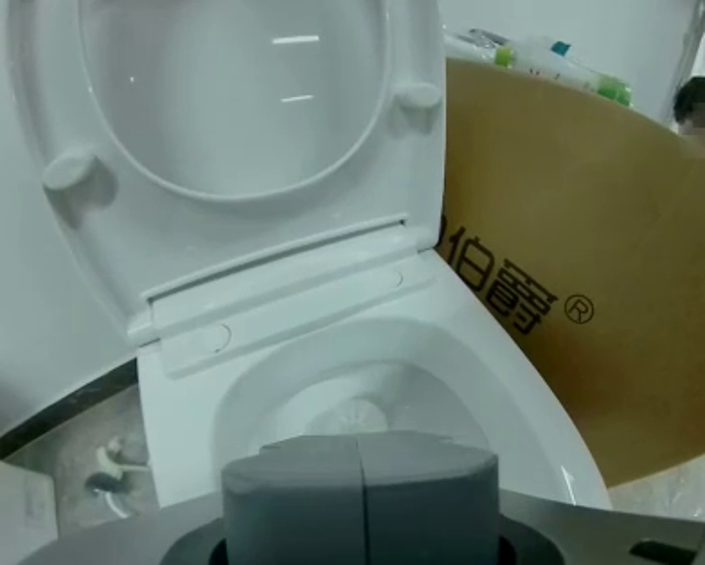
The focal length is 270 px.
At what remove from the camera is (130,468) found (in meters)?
0.453

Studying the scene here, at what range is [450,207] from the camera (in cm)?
36.1

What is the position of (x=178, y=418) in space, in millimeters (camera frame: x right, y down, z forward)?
(-154, 112, 194)

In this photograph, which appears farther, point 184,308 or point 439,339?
point 439,339

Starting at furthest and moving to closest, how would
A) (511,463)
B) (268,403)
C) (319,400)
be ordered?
(319,400) → (268,403) → (511,463)

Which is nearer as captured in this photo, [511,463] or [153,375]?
[511,463]

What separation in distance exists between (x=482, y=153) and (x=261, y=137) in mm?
237

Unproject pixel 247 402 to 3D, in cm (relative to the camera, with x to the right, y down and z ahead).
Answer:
(-10.8, 11.8, 24.7)

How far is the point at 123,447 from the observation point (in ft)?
1.640

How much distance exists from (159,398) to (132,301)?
0.326ft

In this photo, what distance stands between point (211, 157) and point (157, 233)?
84mm

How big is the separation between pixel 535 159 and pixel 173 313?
39.0 cm

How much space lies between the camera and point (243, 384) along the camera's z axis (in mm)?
237

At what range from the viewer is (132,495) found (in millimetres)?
415

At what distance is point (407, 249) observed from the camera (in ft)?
1.053

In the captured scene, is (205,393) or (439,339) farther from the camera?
(439,339)

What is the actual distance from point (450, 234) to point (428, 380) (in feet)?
0.670

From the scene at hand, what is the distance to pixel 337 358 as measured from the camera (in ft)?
1.031

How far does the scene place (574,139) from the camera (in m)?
0.204

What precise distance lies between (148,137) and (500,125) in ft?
1.099

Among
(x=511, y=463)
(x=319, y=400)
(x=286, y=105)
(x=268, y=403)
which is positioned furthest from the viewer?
(x=319, y=400)

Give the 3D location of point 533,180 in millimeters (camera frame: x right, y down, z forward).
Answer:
(185, -113, 253)

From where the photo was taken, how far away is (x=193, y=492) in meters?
0.151
